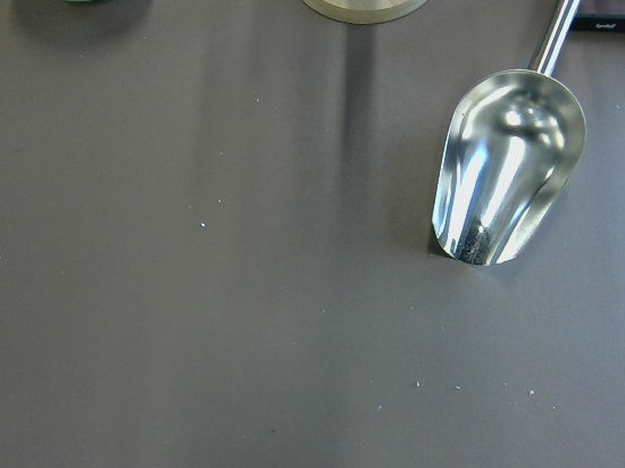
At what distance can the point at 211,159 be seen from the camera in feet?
1.436

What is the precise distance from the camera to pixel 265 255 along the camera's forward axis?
0.412 meters

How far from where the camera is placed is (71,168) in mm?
443

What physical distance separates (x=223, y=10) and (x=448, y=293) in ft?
1.048

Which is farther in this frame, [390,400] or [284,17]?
[284,17]

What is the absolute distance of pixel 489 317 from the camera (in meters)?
0.388

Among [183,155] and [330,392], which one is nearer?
[330,392]

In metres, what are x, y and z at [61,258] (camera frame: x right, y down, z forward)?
(-0.200, 0.020, 0.421)

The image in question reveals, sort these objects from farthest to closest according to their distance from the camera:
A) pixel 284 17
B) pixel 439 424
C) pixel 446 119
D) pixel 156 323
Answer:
1. pixel 284 17
2. pixel 446 119
3. pixel 156 323
4. pixel 439 424

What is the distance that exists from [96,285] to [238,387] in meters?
0.139

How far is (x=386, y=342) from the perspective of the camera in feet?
1.270

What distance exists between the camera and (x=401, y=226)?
1.351ft

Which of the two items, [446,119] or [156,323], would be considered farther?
[446,119]

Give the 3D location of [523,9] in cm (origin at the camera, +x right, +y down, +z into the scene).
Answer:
(18.5, -19.7, 46.1)

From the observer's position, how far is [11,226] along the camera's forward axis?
431 mm

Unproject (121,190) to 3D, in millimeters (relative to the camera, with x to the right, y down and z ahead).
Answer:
(-158, -36, 434)

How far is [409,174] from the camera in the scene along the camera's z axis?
424 millimetres

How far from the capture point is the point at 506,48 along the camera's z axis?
451 millimetres

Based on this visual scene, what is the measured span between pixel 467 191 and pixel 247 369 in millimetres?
212

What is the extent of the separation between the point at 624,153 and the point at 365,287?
9.23 inches

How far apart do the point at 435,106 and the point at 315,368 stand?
236 mm

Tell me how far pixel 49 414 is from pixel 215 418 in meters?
0.124

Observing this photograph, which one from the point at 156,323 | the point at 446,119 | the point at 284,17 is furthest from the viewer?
the point at 284,17
